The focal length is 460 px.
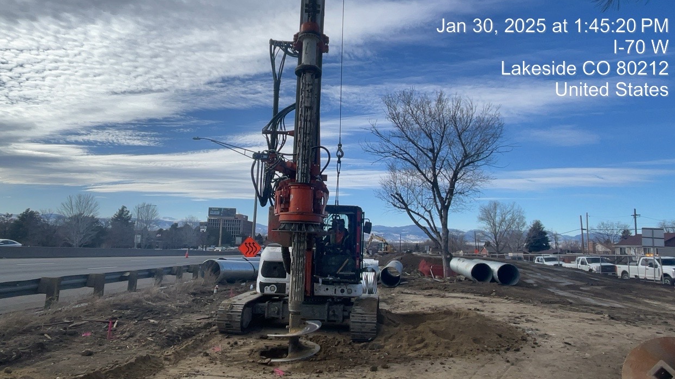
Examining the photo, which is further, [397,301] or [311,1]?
[397,301]

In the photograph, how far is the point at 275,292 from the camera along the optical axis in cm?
965

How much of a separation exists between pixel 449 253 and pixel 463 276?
239 centimetres

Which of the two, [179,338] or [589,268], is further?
[589,268]

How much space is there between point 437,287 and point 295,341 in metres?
15.0

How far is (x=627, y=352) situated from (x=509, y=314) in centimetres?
517

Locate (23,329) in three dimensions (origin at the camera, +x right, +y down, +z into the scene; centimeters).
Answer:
(-531, 237, 783)

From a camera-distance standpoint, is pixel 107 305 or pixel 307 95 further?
pixel 107 305

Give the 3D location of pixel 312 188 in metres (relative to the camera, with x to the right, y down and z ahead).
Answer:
(-0.41, -0.01, 7.50)

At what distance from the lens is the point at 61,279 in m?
10.7

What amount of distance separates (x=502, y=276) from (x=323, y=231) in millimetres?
16848

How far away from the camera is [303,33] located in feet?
26.7

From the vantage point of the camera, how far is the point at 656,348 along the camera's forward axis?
484cm

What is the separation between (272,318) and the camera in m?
10.8

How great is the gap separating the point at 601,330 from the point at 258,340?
25.9 ft

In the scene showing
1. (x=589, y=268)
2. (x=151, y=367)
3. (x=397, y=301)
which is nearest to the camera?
(x=151, y=367)

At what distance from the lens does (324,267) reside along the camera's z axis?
30.2 feet

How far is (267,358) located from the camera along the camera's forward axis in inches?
291

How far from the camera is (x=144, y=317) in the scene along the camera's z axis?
394 inches

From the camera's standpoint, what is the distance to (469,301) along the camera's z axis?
1675 cm

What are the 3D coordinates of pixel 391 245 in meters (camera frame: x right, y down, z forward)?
(5.62, 5.90, 48.23)

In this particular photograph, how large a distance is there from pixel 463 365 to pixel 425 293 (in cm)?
1271

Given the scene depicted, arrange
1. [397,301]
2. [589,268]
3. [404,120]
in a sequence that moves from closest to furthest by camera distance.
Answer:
[397,301] < [404,120] < [589,268]
